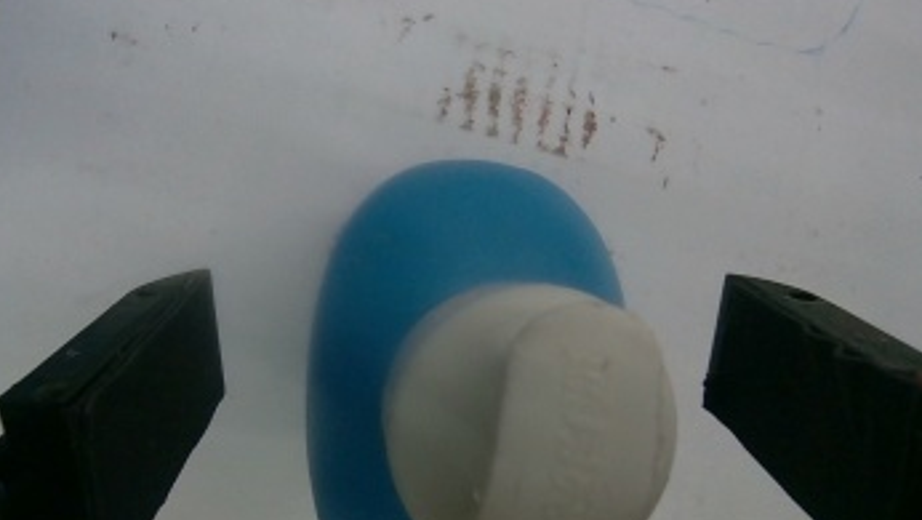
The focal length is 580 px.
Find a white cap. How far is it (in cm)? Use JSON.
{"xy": [531, 409], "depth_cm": 5.3}
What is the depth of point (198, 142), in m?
0.24
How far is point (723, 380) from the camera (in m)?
0.09
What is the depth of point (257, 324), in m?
0.24
